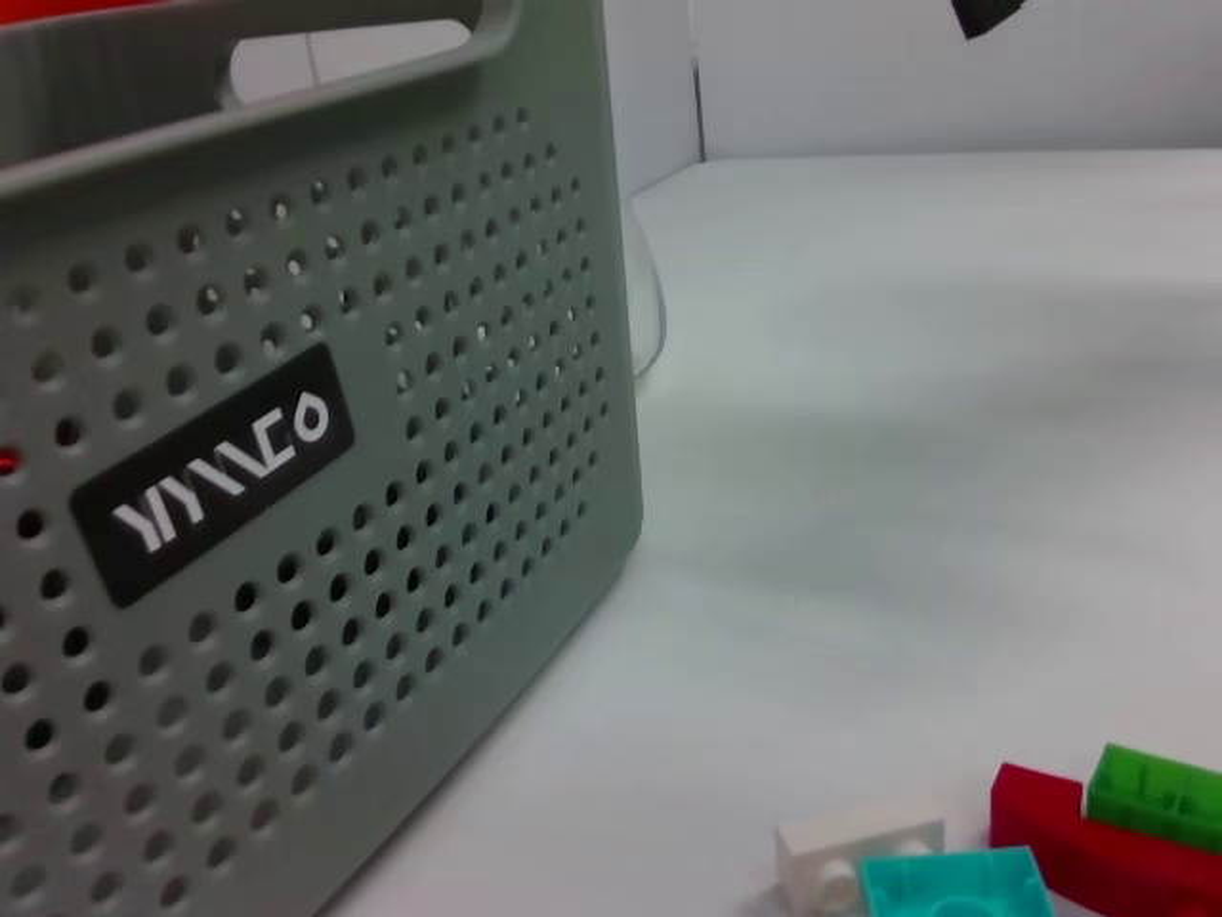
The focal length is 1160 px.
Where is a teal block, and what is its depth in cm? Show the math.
Pixel: (995, 883)
Edge pixels: (863, 882), (1043, 882)
Span in the image = 1043 - 863 = 180 px
Physical span: about 3.2 cm
Distance from the camera = focal length * physical span / span in the image = 1160 * 3.2 / 180 = 20.6 cm
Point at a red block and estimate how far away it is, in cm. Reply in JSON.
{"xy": [1121, 874], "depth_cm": 21.7}
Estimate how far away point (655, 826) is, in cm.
25.9
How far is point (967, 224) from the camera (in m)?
0.650
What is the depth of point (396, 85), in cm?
21.5
